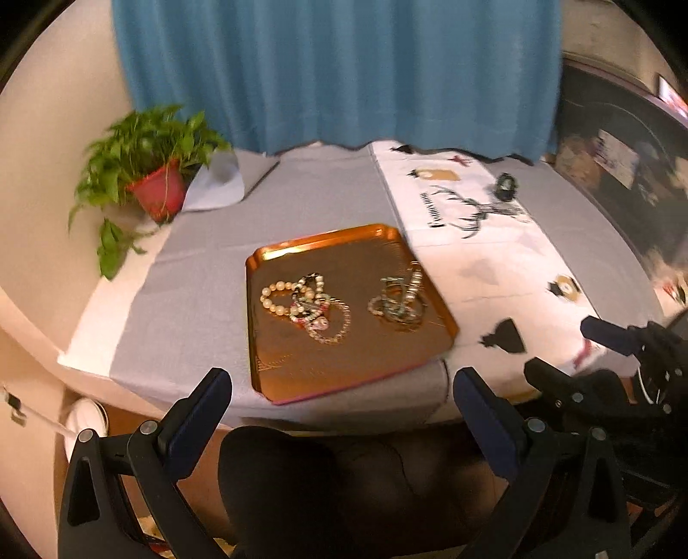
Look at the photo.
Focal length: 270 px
Verify: the spot at pixel (319,399) has smaller depth from the camera than the spot at pixel (218,254).
yep
Let me know the depth of the spot at pixel (279,67). Measure in m.
0.473 metres
Are the camera and the spot at pixel (201,421) separated by more than 0.04 metres?
yep
